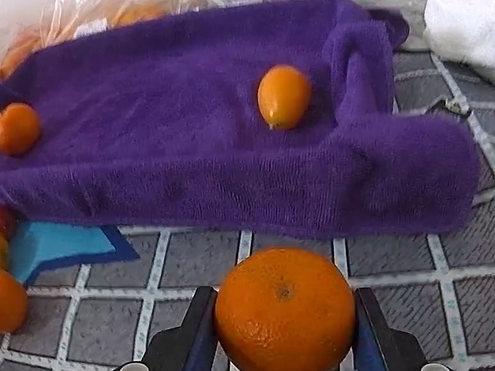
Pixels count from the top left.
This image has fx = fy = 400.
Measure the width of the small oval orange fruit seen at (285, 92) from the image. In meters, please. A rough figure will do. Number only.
0.03
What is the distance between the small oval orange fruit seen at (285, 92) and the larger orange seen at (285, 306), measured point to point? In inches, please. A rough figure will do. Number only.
6
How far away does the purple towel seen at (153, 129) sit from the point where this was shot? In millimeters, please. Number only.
252
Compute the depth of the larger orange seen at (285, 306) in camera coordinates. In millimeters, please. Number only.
99
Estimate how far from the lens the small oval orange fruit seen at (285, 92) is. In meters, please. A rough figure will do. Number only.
0.22
